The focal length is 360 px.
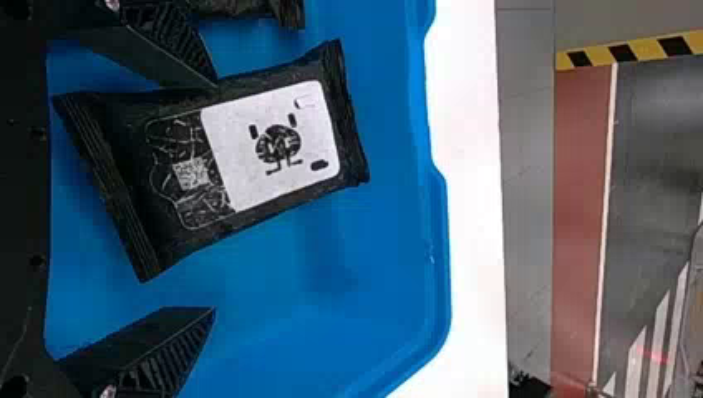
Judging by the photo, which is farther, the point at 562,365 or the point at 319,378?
the point at 562,365

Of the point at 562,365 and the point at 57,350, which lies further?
the point at 562,365

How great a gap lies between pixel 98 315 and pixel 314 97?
160mm

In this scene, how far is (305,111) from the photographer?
0.198m

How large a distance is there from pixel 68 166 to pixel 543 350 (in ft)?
9.374

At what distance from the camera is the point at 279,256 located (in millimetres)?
246

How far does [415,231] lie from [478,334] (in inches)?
10.02

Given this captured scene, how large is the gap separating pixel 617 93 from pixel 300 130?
3.193 meters

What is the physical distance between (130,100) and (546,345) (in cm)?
288.9

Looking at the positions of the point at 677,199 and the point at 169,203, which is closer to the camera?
the point at 169,203

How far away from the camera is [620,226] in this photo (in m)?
3.086

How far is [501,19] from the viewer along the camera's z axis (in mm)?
1617

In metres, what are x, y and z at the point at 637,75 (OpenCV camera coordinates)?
(2.252, -0.965, 2.801)

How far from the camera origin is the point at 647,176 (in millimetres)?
3386

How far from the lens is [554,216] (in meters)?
2.253

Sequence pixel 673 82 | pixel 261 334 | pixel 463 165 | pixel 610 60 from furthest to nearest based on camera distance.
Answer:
pixel 673 82, pixel 610 60, pixel 463 165, pixel 261 334

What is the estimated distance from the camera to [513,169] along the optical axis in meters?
1.849

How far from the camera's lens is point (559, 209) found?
2.279 meters

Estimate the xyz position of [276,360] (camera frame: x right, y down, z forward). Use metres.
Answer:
(-0.047, 0.102, 0.224)

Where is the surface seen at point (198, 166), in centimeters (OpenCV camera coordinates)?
(-7.5, -1.5, 17.6)

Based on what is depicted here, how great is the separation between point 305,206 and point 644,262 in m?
4.705

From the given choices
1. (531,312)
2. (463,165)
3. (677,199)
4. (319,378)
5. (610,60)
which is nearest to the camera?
(319,378)

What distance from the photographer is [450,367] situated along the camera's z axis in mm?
390
